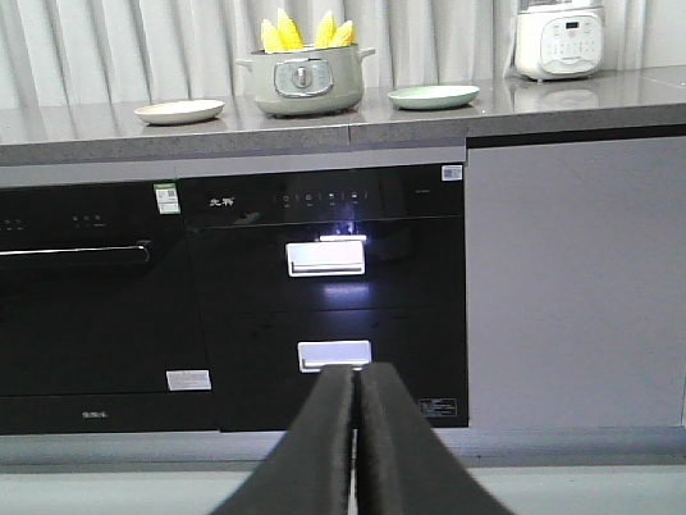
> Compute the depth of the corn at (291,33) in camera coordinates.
1.57 metres
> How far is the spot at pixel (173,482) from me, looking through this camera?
1.60 metres
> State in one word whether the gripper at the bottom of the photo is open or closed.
Closed
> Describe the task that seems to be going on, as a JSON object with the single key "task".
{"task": "approaching a kitchen counter with built-in black appliances, possibly to open a drawer or handle the items on top"}
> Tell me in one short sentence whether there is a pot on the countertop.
Yes, there is a pot on the countertop.
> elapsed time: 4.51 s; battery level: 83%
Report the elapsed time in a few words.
4.51 s elapsed
